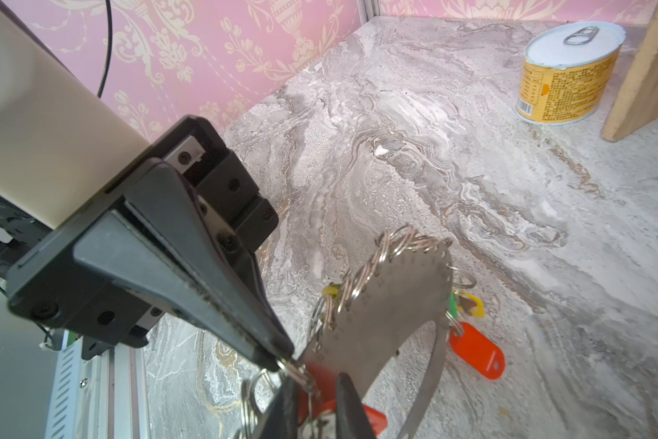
1. Judging by the image, how wide do you think the orange tag near 474,347 is? Say it as you would aloud.
one inch
2. Looking at this photo, what's the depth of the yellow tag near 476,312? Say it as you would aloud.
nine inches
3. Find the distance between the orange tag near 474,347 and the camera. Say it as you would aloud.
eight inches
